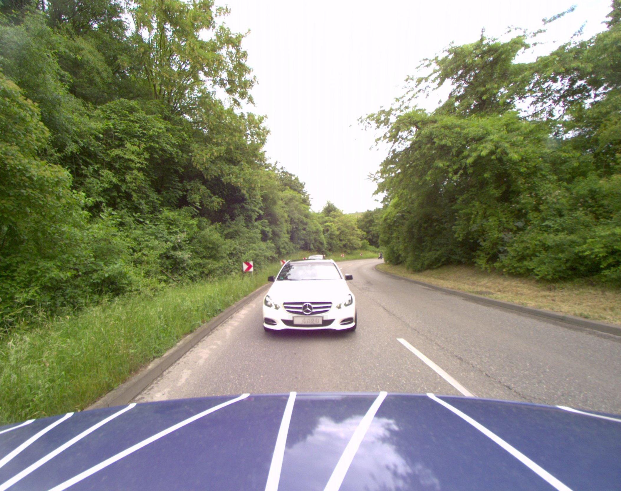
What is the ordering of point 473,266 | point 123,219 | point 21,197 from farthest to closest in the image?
point 473,266, point 123,219, point 21,197

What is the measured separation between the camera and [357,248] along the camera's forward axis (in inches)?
2745

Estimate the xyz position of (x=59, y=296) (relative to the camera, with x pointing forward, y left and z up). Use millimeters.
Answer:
(5351, 5431, -1087)

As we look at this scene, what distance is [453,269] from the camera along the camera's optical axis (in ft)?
50.1

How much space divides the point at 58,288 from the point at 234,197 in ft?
56.1

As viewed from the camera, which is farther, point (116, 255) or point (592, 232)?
point (592, 232)

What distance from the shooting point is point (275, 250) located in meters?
24.4

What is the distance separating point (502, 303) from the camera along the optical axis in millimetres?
8212

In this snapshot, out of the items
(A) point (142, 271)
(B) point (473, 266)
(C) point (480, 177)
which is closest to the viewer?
(A) point (142, 271)

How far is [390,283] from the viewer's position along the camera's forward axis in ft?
48.1

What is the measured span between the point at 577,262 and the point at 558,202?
7.95 ft

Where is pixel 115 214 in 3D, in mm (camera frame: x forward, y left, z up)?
(8292, 6327, 1010)

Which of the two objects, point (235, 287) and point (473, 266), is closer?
point (235, 287)

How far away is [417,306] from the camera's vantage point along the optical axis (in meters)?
8.41

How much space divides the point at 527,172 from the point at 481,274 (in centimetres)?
461

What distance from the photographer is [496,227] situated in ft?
34.5

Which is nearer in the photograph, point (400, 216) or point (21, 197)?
point (21, 197)

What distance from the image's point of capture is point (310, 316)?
4.72 m

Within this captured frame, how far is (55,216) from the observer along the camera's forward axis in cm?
364

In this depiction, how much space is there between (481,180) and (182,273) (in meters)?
11.8

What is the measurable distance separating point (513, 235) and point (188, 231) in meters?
12.6

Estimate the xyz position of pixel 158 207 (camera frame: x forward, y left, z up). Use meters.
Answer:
(11.22, 6.61, 1.64)

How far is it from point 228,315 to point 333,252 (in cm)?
4890
